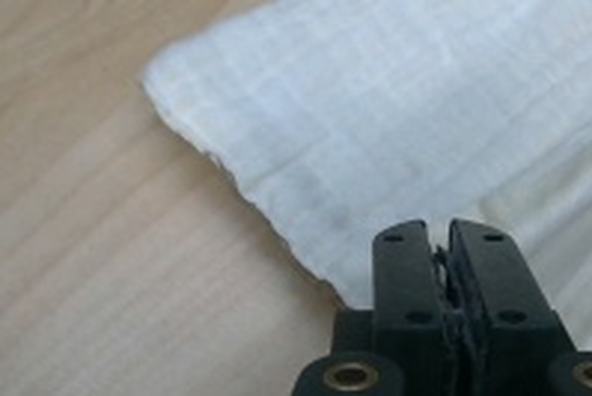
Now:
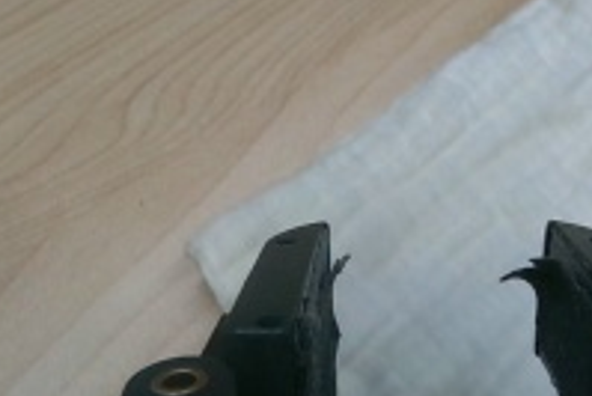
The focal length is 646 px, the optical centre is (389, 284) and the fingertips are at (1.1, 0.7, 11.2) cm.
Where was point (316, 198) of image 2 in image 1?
[265, 30]
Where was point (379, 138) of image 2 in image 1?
out of view
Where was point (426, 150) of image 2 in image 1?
out of view
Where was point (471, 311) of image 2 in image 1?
[409, 133]
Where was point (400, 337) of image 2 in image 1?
[336, 152]
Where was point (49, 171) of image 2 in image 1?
[14, 40]
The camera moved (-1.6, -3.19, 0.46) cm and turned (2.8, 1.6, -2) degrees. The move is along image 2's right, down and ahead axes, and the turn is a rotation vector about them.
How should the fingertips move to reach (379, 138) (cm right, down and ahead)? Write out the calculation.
In image 1: out of view, so can't triangulate
Depth by eye ≈ 18.2 cm
Right of the camera = (x - centre x) × depth / focal length = (379 - 389) × 18.2 / 646 = -0.3 cm
Down from the camera = (y - centre y) × depth / focal length = (138 - 284) × 18.2 / 646 = -4.1 cm
Offset = (right, down, depth) - fingertips = (-0.3, -4.1, 18.2) - (1.1, 0.7, 11.2) = (-1.4, -4.8, 7.0) cm
Is that point where the fingertips would close? no
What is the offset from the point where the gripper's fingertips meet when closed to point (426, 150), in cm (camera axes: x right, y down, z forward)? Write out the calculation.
In image 1: out of view, so can't triangulate
Depth by eye ≈ 18.0 cm
Right of the camera = (x - centre x) × depth / focal length = (426 - 389) × 18.0 / 646 = 1.0 cm
Down from the camera = (y - centre y) × depth / focal length = (150 - 284) × 18.0 / 646 = -3.7 cm
Offset = (right, down, depth) - fingertips = (1.0, -3.7, 18.0) - (1.1, 0.7, 11.2) = (-0.1, -4.4, 6.8) cm
Is that point where the fingertips would close? no
